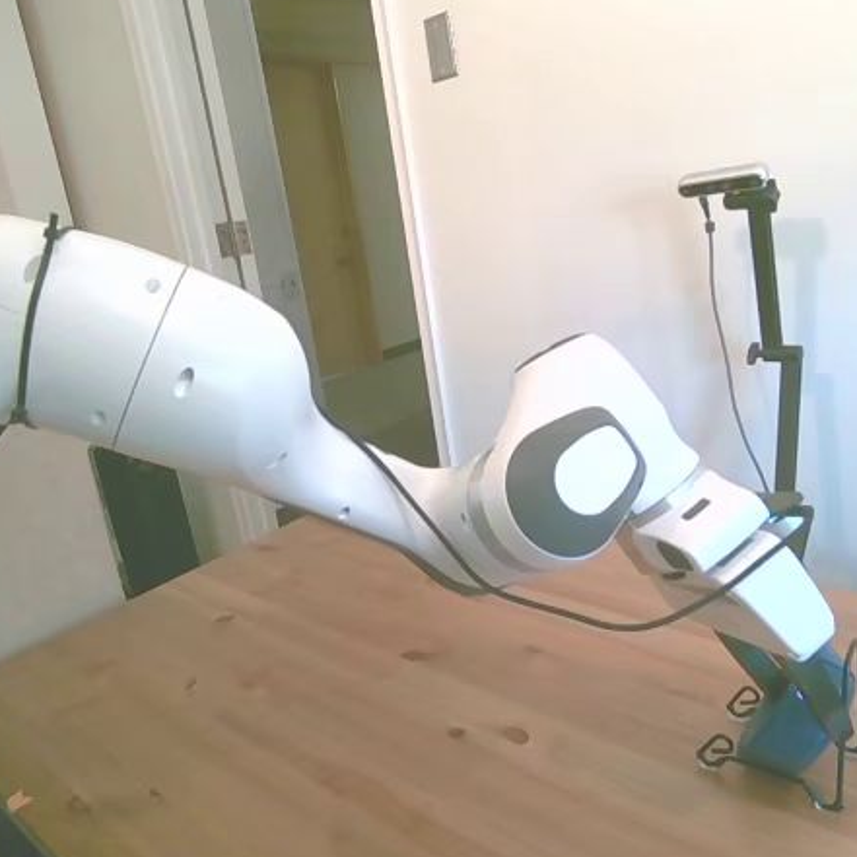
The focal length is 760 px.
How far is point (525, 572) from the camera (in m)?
0.508
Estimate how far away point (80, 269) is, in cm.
37.6
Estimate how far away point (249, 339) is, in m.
0.402
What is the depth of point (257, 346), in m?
0.403
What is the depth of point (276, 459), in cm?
44.4
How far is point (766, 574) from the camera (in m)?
0.477
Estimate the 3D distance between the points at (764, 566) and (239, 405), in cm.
33.1
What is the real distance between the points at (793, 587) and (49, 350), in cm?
44.0
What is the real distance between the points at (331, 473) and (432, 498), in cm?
8.0
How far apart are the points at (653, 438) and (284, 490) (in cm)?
25.2
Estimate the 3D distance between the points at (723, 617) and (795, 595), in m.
0.085
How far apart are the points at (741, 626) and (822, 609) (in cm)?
6.8
